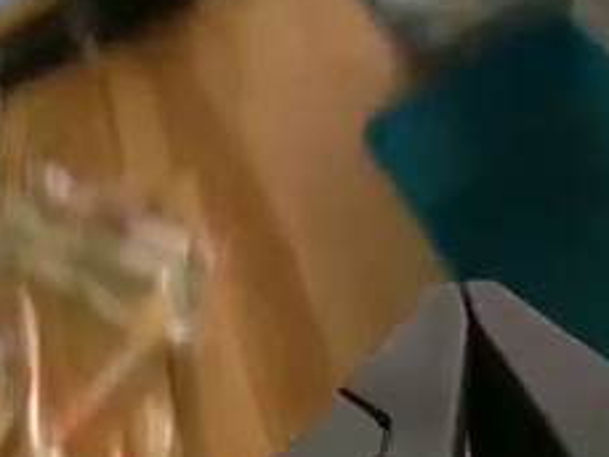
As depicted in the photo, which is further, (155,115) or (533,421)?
(155,115)

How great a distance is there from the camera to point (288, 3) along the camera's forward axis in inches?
26.02

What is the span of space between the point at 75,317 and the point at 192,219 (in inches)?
3.53

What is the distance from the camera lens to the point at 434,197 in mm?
468

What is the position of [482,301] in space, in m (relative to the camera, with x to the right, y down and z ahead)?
(0.020, 0.008, 0.097)

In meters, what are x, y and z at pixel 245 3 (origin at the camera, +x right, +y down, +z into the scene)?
(-0.045, -0.180, 0.686)

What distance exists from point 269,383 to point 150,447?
0.221ft

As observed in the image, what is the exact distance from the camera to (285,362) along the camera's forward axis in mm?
448

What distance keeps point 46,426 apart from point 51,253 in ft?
0.432

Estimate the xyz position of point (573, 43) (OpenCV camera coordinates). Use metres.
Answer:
(0.140, -0.096, 0.432)

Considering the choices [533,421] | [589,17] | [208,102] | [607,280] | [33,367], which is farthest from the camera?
[208,102]

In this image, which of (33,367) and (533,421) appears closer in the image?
(533,421)

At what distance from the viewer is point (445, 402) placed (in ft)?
0.237

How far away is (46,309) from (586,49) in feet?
1.162

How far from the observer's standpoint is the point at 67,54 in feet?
2.439

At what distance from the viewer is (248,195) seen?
540 millimetres

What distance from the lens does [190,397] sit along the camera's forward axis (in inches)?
18.11

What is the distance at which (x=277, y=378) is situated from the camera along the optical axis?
0.443 metres

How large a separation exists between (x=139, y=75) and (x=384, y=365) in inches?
24.76

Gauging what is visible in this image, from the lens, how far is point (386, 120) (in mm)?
435

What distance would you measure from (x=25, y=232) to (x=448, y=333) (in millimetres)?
555

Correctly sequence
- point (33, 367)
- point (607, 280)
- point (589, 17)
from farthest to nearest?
point (33, 367), point (589, 17), point (607, 280)

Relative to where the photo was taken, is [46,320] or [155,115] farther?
[155,115]
